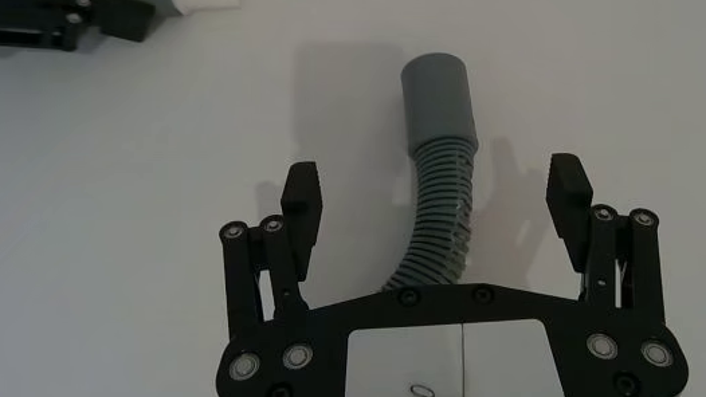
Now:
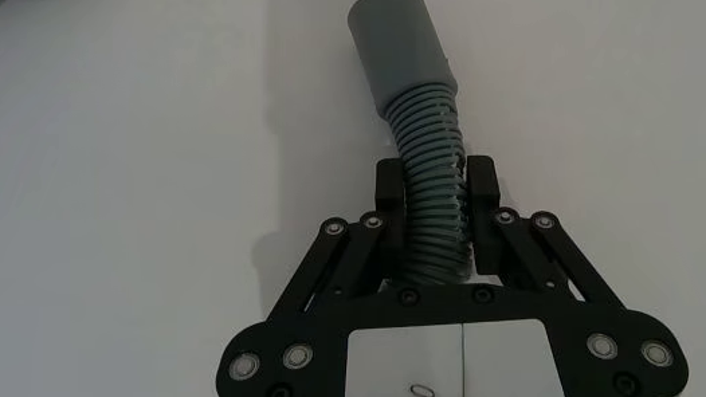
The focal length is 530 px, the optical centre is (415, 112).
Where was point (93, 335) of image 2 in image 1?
[143, 331]
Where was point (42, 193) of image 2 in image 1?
[113, 208]
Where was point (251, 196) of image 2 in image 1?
hidden
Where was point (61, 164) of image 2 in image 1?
[130, 184]
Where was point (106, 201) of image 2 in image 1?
[165, 219]
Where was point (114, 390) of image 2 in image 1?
[157, 379]
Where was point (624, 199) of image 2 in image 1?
hidden
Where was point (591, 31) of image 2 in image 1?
[584, 109]
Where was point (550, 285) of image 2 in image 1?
on the gripper
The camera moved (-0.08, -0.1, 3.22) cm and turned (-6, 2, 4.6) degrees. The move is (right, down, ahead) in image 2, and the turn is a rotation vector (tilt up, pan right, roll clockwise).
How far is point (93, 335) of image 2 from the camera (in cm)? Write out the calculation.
Same point in image 1: (143, 331)
Lens distortion: small
Without the rotation = (143, 331) rotated by (6, -2, -4.6) degrees = (146, 293)
Shift in x = 146 - 93 = 53 px
Pixels from centre = 146 - 415 = -269 px
Depth = (focal length * move right - pixels from centre * move ahead) / shift = (530 * (-0.08) - (-269) * 3.22) / 53 = (-42.4 - (-866.18)) / 53 = 823.78 / 53 = 15.5 cm
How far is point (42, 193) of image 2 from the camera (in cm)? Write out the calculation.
Same point in image 1: (113, 208)
Lens distortion: small
Without the rotation = (113, 208) rotated by (6, -2, -4.6) degrees = (100, 178)
Shift in x = 100 - 42 = 58 px
Pixels from centre = 100 - 415 = -315 px
Depth = (focal length * move right - pixels from centre * move ahead) / shift = (530 * (-0.08) - (-315) * 3.22) / 58 = (-42.4 - (-1014.3)) / 58 = 971.9 / 58 = 16.8 cm
